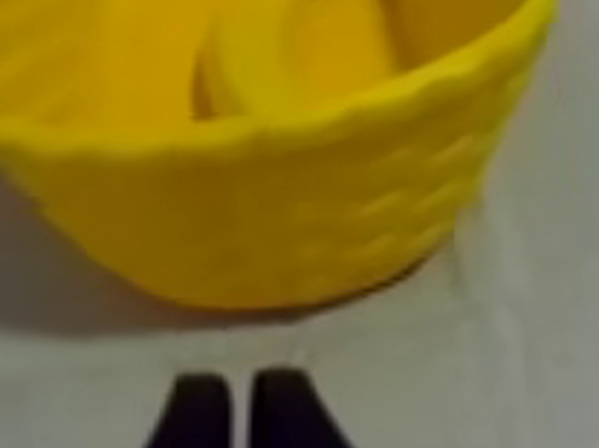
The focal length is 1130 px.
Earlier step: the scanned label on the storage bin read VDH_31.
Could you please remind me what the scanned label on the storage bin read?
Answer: VDH_31
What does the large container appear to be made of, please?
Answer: Apparently plastic
Compute the depth of the basket at (x=238, y=203) in camera coordinates. (Unit: mm) Return JSON.
Answer: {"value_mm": 331}
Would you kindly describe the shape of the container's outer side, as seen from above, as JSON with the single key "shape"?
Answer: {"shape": "rounded"}
What's the range from the camera to point (x=157, y=391)? (Unit: mm) Return JSON.
Answer: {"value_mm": 390}
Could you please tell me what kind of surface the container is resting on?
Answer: A pale, whitish surface
Figure out whether point (x=519, y=21) or point (x=507, y=183) is nearer the camera. Return JSON.
Answer: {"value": "point (x=519, y=21)"}
What's the depth to the spot at (x=296, y=44)? (Unit: mm) Return JSON.
Answer: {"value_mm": 470}
